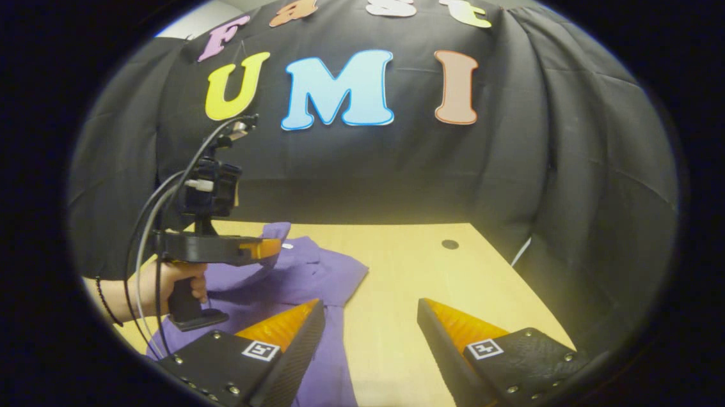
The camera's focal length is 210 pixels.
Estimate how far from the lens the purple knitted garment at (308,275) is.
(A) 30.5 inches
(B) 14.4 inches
B
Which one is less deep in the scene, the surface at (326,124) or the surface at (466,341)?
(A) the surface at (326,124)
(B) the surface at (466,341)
B
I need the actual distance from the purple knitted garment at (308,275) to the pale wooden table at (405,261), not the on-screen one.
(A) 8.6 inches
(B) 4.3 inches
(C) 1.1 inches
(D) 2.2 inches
A
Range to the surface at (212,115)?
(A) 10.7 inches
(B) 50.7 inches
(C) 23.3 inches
C
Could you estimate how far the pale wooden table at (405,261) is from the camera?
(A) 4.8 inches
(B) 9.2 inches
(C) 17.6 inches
C
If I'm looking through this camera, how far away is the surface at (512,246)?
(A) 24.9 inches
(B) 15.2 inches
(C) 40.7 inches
A
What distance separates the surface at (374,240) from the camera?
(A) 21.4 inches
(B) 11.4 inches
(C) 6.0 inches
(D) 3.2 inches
A
